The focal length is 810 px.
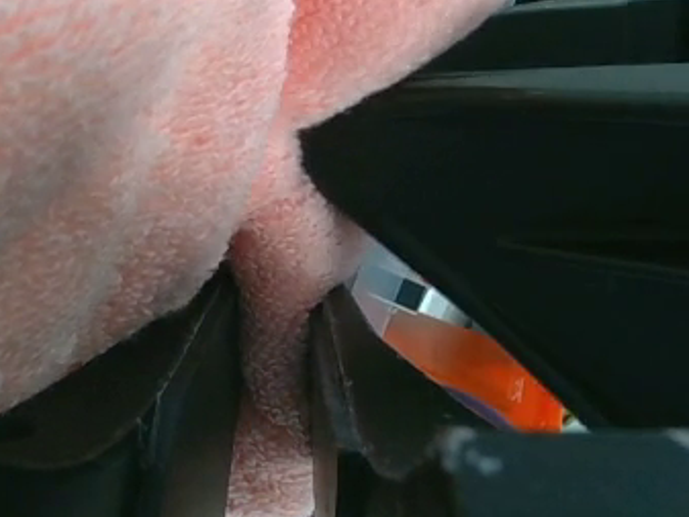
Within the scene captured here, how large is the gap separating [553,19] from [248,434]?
0.095 meters

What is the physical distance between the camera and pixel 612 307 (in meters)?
0.118

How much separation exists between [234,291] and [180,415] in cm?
5.0

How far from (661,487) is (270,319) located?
10.1cm

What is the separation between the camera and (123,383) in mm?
88

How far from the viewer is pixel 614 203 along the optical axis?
0.111 m

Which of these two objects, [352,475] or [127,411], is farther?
[127,411]

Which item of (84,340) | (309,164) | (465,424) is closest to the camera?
(465,424)

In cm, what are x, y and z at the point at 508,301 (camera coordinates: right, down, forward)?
(2.4, 0.6, 12.3)

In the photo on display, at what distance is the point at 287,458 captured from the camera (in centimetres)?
14.9

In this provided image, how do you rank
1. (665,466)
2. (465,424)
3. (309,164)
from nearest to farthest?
(665,466), (465,424), (309,164)

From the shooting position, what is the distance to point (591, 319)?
0.120m

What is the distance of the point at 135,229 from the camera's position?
10.2cm

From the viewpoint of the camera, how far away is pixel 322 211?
0.127 meters

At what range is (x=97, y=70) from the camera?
8.0cm

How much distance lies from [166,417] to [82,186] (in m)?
0.028

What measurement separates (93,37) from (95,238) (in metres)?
0.026

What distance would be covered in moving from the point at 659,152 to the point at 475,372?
1.197 metres

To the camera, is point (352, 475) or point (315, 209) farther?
point (315, 209)

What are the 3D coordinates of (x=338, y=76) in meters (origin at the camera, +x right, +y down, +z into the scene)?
(-0.001, -0.026, 0.115)

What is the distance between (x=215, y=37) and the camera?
9.6cm

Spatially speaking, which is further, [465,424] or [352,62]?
[352,62]

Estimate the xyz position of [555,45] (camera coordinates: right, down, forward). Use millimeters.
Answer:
(40, -41, 153)
